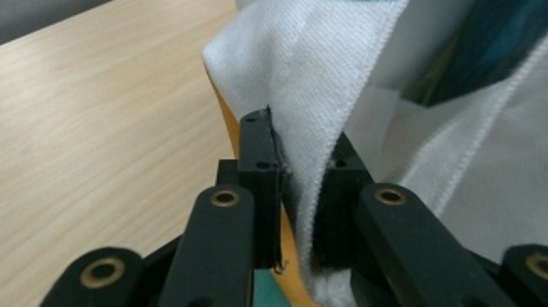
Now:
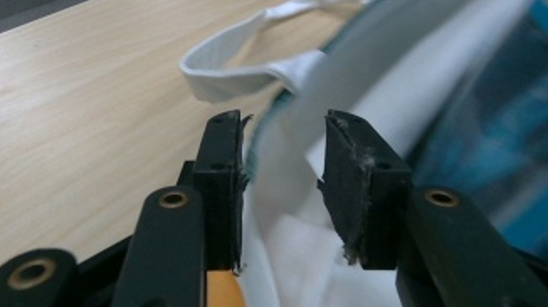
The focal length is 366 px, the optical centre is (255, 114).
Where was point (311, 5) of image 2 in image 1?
out of view
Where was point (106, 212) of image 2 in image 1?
[146, 152]
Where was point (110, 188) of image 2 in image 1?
[148, 135]
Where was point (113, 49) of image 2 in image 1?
[147, 30]
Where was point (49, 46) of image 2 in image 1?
[92, 30]
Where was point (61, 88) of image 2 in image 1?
[104, 61]
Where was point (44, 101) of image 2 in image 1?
[90, 72]
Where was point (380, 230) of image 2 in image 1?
on the gripper
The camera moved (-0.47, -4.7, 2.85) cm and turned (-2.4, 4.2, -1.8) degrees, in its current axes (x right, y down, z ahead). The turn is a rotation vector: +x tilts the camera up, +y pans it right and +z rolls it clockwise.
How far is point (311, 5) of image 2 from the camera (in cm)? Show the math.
Same point in image 1: out of view, so can't triangulate
Depth ≈ 38.7 cm
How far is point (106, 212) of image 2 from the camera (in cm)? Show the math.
Same point in image 1: (146, 152)
Lens distortion: small
With the camera's turn undone = (146, 152) rotated by (2.4, -4.2, 1.8) degrees = (116, 133)
Disparity in y = 133 - 212 = -79 px
Pixels from centre = 133 - 114 = 19 px
Depth = (focal length · move down - pixels from centre · move ahead) / disparity = (366 · (-4.7) - 19 · 2.85) / (-79) = (-1720.2 - 54.15) / (-79) = -1774.35 / (-79) = 22.5 cm
